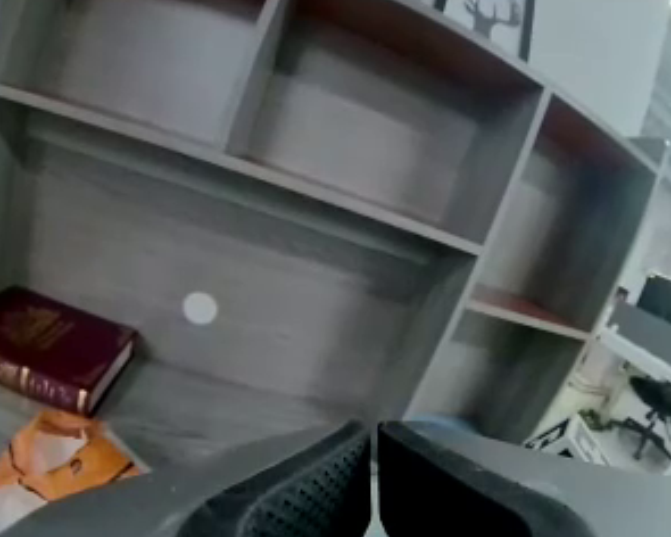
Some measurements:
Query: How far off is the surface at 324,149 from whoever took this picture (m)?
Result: It's about 0.444m away.
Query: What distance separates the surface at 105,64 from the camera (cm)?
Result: Estimated at 37.1cm.
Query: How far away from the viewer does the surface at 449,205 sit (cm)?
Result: 47.9cm, roughly.
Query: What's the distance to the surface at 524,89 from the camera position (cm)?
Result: Roughly 35.2cm from the viewpoint.
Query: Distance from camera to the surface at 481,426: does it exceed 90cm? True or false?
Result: false
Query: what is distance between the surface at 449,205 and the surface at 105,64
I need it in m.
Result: Around 0.514m.
